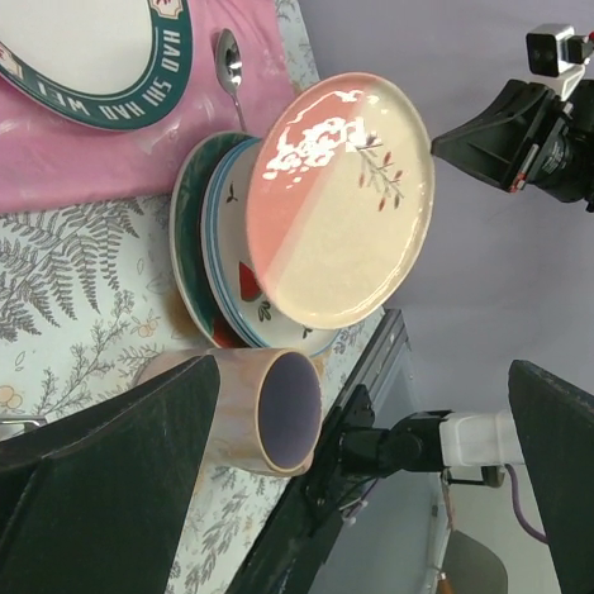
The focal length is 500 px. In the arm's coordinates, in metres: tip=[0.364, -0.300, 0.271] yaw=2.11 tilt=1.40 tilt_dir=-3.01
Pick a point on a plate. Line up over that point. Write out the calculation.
Plate: pixel (343, 176)
Where the gripper would land: left of the picture
Offset right in the picture ≈ 0.187 m
Offset up in the picture ≈ 0.184 m
Picture right, in the arm's axes = (cos(yaw), sin(yaw)) = (cos(2.11), sin(2.11)) = (-0.513, 0.858)
Picture up, in the arm's axes = (-sin(yaw), cos(yaw)) = (-0.858, -0.513)
Move = offset right × picture right + offset up × picture up = 0.187 × (-0.513, 0.858) + 0.184 × (-0.858, -0.513) = (-0.254, 0.066) m
Target = tip + move = (0.364, -0.300) + (-0.254, 0.066) = (0.110, -0.234) m
Distance to move = √((-0.254)² + 0.066²) = 0.262 m
Lined up before the move (within 0.02 m)? 0.262 ≥ 0.02, so no
